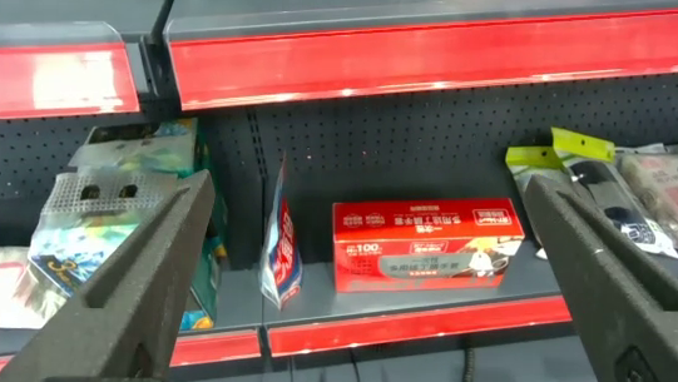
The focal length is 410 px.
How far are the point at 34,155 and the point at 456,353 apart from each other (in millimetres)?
898

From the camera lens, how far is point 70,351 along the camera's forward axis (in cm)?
6.8

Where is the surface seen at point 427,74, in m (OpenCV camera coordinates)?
(0.057, -0.074, 0.264)

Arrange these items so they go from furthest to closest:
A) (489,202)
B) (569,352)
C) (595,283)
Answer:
1. (569,352)
2. (489,202)
3. (595,283)

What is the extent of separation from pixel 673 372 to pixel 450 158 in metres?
0.708

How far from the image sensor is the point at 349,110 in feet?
2.213

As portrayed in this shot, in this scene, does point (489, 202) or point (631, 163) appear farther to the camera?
point (631, 163)

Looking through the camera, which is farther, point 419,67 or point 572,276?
point 419,67

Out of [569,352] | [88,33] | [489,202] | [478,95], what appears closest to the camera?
[88,33]

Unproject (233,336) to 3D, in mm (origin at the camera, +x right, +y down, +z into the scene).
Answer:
(-144, 199, 555)

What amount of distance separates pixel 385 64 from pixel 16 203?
2.418 ft

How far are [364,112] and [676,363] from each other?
24.76 inches

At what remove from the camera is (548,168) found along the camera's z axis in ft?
2.336

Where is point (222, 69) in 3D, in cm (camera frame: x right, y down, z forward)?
(-7.0, -7.3, 24.9)

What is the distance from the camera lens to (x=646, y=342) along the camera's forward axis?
76 mm

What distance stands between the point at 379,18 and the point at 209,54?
4.05 inches

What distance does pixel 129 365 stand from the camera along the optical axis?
75mm

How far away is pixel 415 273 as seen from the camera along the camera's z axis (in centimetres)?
55.5

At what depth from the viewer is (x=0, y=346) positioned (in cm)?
53.4

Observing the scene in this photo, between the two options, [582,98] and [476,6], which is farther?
[582,98]

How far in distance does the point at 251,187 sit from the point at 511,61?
1.759 ft

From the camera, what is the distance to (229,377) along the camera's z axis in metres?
0.876

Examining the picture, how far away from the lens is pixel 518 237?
0.506m
